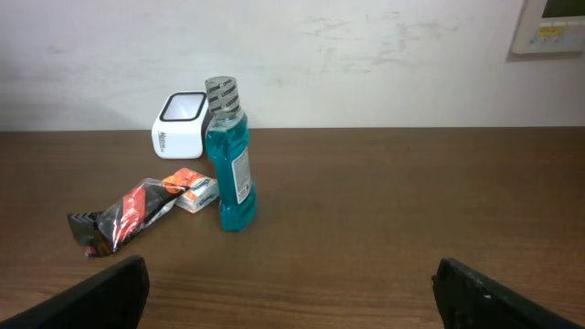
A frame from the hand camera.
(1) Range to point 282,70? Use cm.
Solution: about 58.4 cm
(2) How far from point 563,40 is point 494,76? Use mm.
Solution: about 108 mm
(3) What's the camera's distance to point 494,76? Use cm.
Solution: about 55.4 cm
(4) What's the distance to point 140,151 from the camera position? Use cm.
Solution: about 57.3 cm
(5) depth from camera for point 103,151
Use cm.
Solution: about 58.1 cm
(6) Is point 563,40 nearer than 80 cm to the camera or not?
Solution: yes
